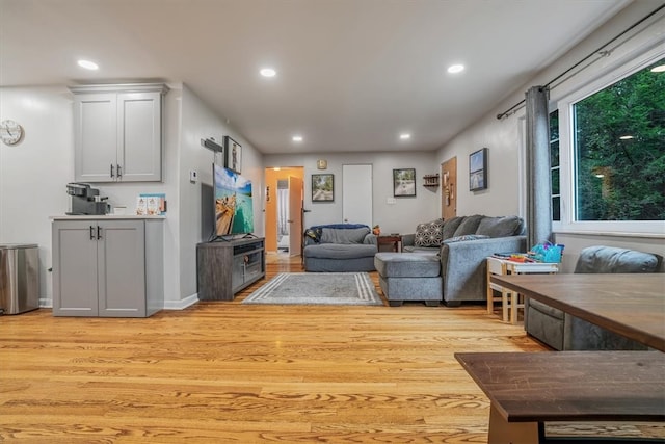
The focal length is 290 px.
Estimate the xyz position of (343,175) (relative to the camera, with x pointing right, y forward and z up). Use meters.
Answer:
(0.24, 6.34, 1.01)

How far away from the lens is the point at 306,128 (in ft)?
15.3

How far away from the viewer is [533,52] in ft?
8.34

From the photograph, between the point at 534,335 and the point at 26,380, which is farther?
the point at 534,335

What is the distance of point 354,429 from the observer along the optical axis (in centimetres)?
124

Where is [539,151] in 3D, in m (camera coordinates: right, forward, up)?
(1.92, 2.71, 0.65)

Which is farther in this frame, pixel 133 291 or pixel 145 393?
pixel 133 291

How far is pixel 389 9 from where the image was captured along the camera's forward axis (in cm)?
202

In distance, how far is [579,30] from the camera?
2266 millimetres

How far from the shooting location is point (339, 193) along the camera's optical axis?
251 inches

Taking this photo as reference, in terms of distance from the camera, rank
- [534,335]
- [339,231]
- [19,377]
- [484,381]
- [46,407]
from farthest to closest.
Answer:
[339,231] → [534,335] → [19,377] → [46,407] → [484,381]

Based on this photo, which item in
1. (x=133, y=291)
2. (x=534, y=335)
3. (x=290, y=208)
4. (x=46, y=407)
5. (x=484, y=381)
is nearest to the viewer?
(x=484, y=381)

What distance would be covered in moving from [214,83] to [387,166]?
4.08m

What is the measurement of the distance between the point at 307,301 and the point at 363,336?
110 cm

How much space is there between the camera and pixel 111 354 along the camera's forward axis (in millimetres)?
1983

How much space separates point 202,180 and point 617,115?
3.95 m

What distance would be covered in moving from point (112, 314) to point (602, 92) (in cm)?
465

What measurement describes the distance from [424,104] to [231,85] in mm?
2320

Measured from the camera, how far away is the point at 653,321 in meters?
0.46

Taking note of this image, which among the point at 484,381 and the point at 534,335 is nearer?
the point at 484,381

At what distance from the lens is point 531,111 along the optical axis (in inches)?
110

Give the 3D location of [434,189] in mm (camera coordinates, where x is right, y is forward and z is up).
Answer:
(2184, 6266, 687)

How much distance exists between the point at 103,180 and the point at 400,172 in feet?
16.7
